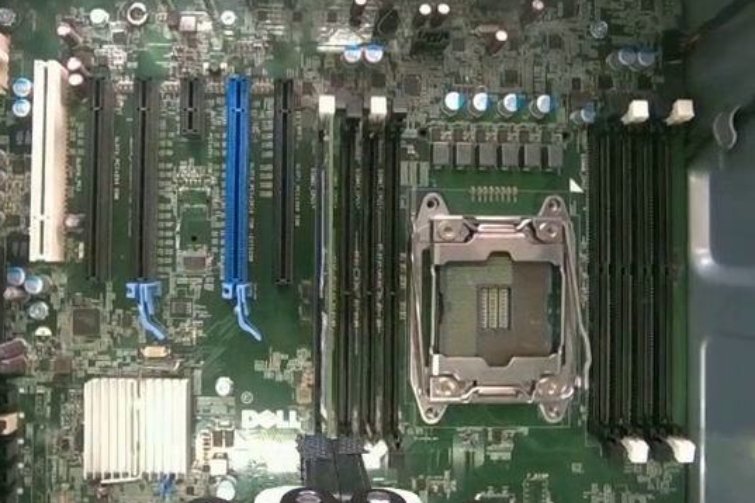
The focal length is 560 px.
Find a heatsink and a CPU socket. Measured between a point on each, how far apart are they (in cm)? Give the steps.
Heatsink: at (134, 417), depth ≈ 23.9 cm
CPU socket: at (494, 298), depth ≈ 25.1 cm
Gap in the image plane ≈ 16.8 cm
Depth gap = 25.1 - 23.9 = 1.2 cm
Total distance = sqrt(gap in the image plane^2 + depth gap^2) = sqrt(16.8^2 + 1.2^2) = 16.8 cm
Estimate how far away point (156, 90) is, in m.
0.25
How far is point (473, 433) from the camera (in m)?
0.25
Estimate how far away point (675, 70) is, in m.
0.26
